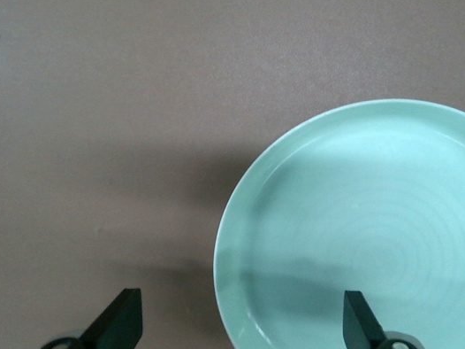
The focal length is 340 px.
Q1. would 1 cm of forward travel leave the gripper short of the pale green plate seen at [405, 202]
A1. Yes.

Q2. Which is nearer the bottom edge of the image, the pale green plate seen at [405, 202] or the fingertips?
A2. The fingertips.

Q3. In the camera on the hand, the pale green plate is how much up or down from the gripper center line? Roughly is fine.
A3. Up 4 cm.

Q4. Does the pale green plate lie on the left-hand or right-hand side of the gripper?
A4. Right.

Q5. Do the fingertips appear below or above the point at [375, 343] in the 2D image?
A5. Above.

